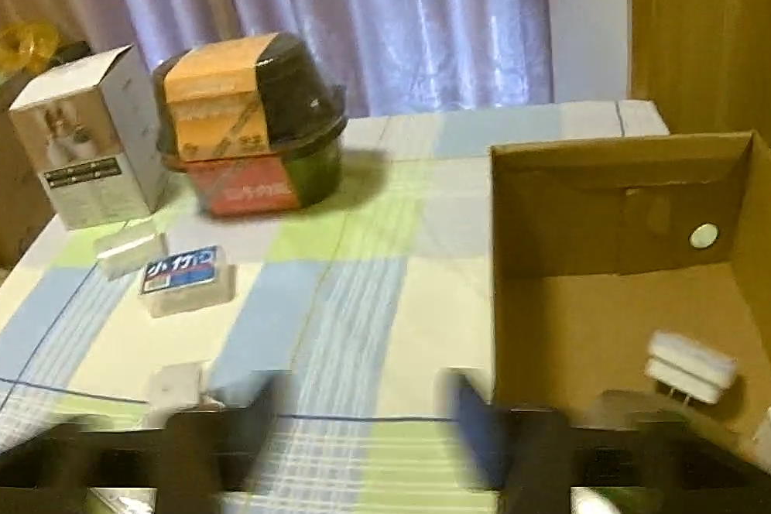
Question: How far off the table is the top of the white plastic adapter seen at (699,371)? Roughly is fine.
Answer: 6 cm

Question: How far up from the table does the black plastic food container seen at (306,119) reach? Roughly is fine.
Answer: 17 cm

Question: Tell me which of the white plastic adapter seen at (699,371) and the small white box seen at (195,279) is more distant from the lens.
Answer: the small white box

